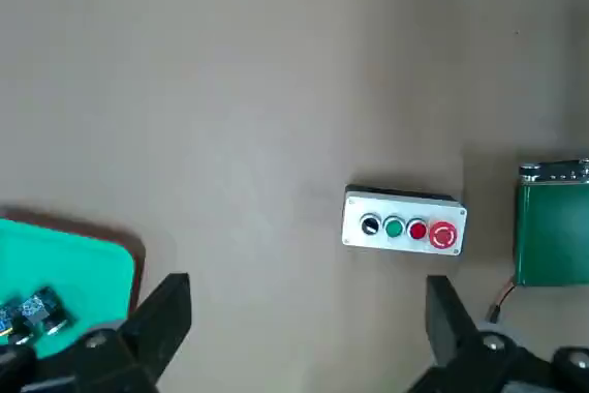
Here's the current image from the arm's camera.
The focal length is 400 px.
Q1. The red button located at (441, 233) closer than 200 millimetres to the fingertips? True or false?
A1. False.

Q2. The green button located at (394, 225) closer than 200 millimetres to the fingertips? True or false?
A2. False.

